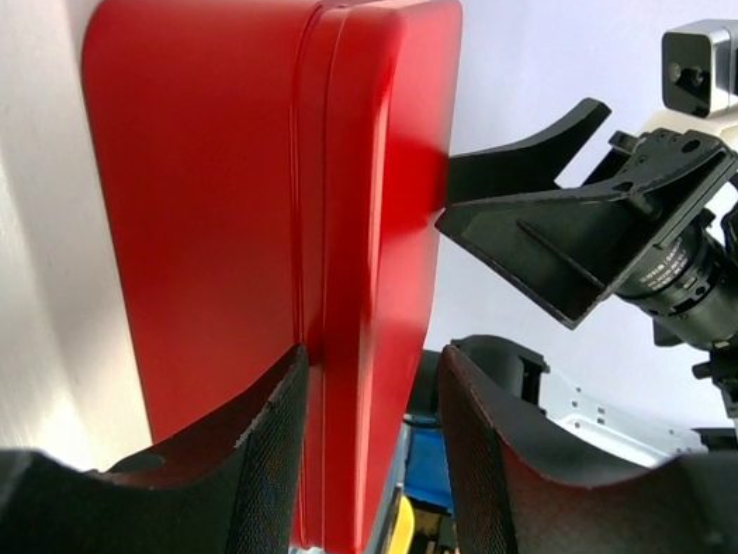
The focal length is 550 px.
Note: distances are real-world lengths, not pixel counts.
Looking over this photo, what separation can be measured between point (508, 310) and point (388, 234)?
69.1cm

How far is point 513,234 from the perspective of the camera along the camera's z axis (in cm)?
24.3

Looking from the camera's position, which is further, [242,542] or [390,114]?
[390,114]

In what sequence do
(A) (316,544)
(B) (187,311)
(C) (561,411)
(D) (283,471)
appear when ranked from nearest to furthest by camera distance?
(D) (283,471)
(B) (187,311)
(A) (316,544)
(C) (561,411)

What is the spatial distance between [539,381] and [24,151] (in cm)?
43.4

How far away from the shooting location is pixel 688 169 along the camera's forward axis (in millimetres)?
225

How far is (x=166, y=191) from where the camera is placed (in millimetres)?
138

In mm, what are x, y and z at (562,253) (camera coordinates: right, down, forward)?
(87, -10, 245)

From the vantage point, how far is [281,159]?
0.126m

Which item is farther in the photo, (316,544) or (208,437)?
(316,544)

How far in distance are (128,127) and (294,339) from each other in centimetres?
6.6

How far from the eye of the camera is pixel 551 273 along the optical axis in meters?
0.248

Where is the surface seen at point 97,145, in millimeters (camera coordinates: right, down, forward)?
(-66, -32, 137)

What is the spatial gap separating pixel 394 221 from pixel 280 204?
0.107 ft

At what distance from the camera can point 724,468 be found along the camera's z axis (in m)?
0.033

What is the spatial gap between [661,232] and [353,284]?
16.3cm

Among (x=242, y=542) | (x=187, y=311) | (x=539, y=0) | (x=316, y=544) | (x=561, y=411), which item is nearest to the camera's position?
(x=242, y=542)

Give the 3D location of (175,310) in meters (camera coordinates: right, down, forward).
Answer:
(-0.054, 0.009, 0.156)

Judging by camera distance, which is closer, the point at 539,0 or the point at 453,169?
the point at 453,169

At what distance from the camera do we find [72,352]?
0.459 feet

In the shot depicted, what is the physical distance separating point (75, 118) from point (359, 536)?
149 millimetres

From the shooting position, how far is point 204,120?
12.7cm

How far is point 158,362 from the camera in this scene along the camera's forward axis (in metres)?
0.167
